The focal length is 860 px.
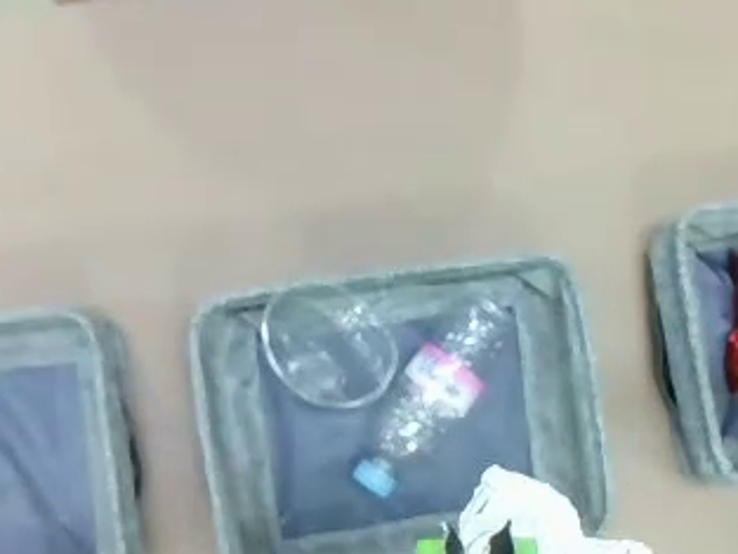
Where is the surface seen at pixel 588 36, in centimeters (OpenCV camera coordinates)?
(19.0, -21.6, 72.2)

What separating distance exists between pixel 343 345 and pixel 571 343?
178mm

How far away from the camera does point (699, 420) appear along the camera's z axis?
619 millimetres

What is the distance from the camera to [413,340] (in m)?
0.674

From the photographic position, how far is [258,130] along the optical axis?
2.305ft

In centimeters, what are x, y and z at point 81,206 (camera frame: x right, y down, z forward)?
(-24.0, -6.2, 69.1)

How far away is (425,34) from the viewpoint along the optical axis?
0.718 meters

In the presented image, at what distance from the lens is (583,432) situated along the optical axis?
0.615m

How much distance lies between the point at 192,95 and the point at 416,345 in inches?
11.09

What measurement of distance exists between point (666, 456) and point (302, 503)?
0.302 m

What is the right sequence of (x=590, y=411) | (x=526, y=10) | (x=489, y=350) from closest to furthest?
(x=590, y=411) < (x=489, y=350) < (x=526, y=10)

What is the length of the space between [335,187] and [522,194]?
15.3 cm

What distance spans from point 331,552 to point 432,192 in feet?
0.987

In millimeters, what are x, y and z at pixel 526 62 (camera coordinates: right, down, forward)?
(133, -187, 717)

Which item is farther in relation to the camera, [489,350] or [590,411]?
[489,350]

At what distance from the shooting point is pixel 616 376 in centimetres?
67.9

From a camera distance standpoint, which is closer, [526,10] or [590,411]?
[590,411]

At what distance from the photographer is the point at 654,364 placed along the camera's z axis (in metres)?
0.681

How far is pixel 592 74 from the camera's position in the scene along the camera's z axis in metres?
0.717

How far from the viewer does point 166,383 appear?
67.1 cm

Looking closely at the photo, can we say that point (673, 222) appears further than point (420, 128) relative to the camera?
No

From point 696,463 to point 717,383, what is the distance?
0.080 m

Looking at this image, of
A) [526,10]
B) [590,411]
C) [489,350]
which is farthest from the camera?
[526,10]
